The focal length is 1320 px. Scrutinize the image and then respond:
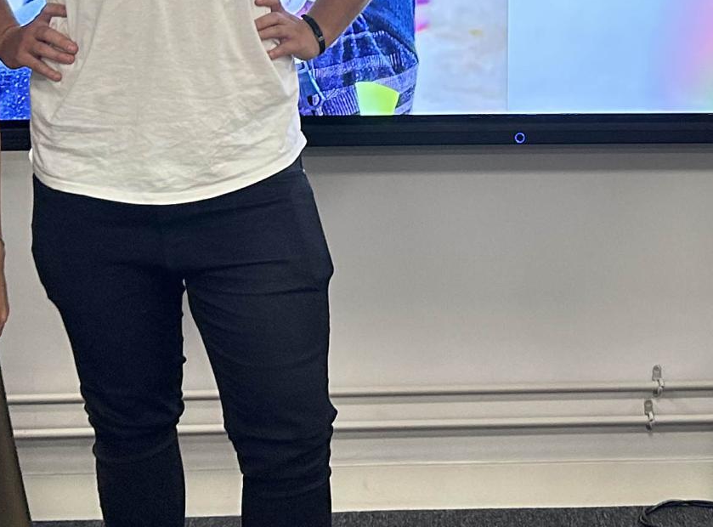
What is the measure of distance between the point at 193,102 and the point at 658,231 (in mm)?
1456

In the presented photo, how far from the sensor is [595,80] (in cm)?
273

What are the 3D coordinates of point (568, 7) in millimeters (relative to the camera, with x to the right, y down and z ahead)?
(427, -520, 2699)

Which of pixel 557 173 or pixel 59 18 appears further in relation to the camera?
pixel 557 173

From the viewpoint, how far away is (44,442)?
2851mm

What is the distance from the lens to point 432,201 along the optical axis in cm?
286

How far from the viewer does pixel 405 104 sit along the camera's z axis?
8.87 feet

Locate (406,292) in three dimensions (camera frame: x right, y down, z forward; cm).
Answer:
(11, 6, 290)

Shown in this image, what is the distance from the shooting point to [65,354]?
2.84m

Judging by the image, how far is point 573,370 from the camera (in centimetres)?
297

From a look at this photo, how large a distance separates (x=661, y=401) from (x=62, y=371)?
1.30m

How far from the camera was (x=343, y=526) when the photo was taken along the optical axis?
9.36ft

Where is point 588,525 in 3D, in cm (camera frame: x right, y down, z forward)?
(48, 54, 288)

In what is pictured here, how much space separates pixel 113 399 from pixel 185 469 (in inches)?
41.4

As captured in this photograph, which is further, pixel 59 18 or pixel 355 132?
pixel 355 132

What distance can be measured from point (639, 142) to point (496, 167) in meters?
0.30

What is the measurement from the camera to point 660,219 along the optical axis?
9.57 feet

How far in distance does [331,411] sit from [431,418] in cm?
100

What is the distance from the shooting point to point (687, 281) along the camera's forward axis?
9.68ft

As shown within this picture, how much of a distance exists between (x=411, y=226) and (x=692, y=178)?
608mm

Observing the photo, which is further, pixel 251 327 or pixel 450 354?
pixel 450 354
